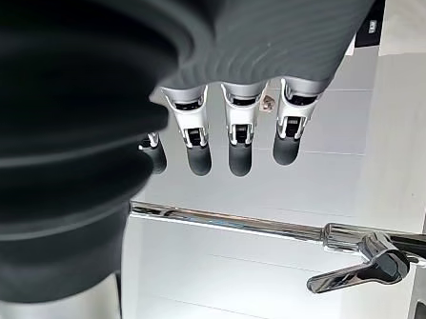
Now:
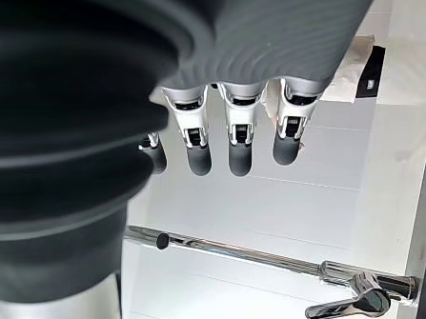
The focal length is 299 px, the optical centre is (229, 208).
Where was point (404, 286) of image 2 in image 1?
[423, 245]
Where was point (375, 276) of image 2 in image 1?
[389, 236]
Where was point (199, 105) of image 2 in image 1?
on the gripper
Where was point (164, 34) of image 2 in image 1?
on the gripper
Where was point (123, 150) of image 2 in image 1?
on the gripper
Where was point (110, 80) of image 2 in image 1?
on the gripper
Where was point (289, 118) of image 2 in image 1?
on the gripper
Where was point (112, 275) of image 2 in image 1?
on the gripper
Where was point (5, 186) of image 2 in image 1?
on the gripper
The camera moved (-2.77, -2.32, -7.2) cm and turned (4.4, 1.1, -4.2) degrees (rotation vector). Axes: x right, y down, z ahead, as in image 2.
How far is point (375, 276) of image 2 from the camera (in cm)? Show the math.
Same point in image 1: (389, 236)
Lens distortion: small
Without the rotation = (389, 236) rotated by (-4.4, -1.1, 4.2) degrees = (380, 270)
Shift in y = 270 − 276 = -6 px, too small to triangulate
Estimated depth ≈ 45.8 cm
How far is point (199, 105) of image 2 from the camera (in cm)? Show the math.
Same point in image 1: it moves with the camera, so can't triangulate
Estimated depth ≈ 13.4 cm
